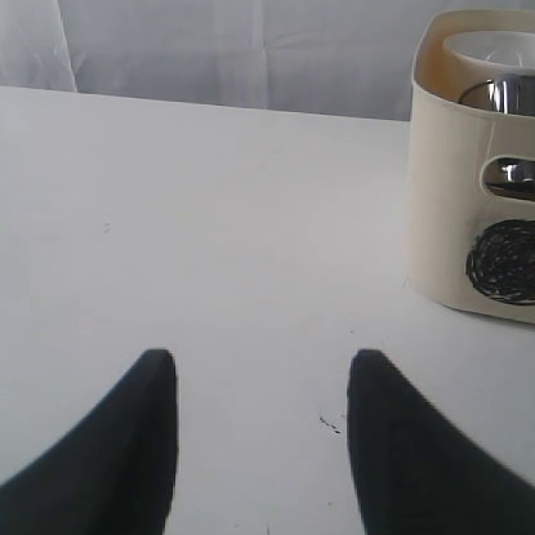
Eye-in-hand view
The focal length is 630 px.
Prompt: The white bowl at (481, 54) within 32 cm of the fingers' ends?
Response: Nope

